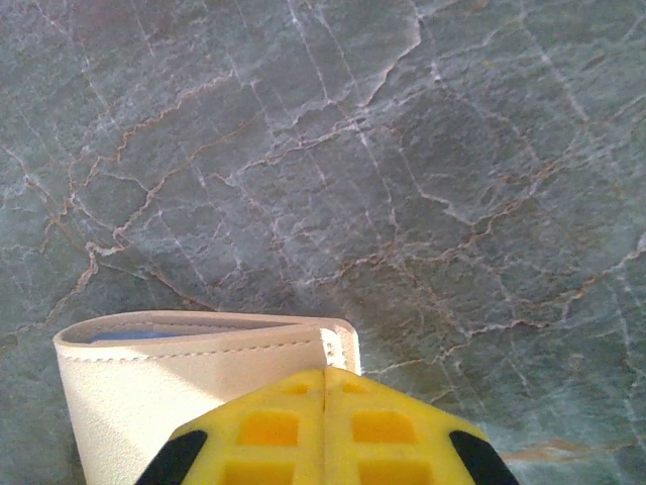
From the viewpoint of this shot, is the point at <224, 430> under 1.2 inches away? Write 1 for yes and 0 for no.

0

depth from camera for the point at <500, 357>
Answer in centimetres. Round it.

9 centimetres

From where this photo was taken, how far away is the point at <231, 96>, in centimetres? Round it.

9 centimetres

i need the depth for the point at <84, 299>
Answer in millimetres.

122 millimetres

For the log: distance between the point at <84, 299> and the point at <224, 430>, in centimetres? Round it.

8 centimetres

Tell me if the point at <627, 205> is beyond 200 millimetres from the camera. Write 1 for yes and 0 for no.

0

